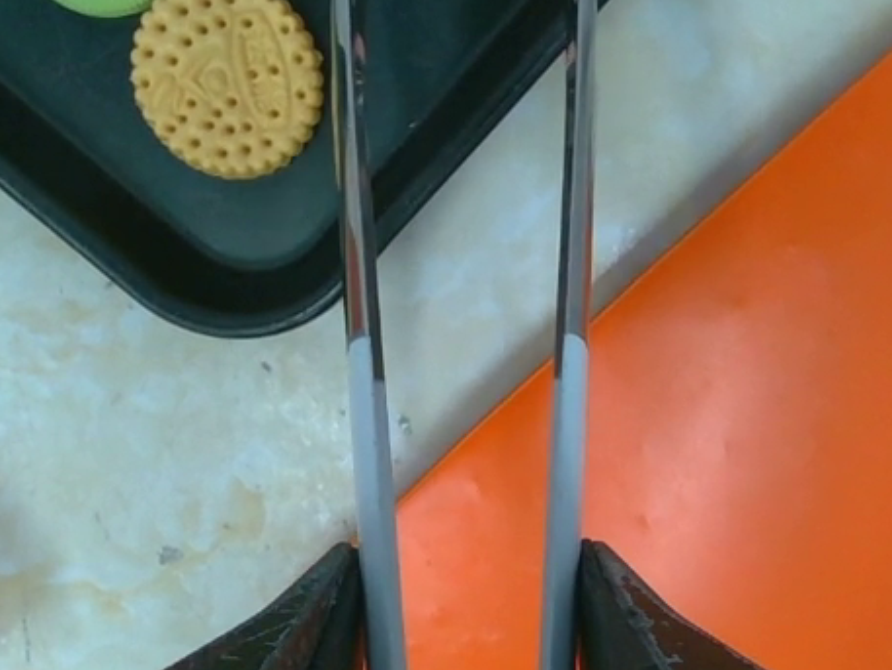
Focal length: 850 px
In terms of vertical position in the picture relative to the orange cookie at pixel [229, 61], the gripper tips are further down.
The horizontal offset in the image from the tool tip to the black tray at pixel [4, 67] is 0.12m left.
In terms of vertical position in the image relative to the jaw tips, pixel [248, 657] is further down.
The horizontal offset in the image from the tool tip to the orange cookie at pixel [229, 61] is 0.06m left.
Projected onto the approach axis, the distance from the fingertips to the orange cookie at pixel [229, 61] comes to 0.13m.
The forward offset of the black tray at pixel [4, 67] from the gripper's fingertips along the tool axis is 0.14m.
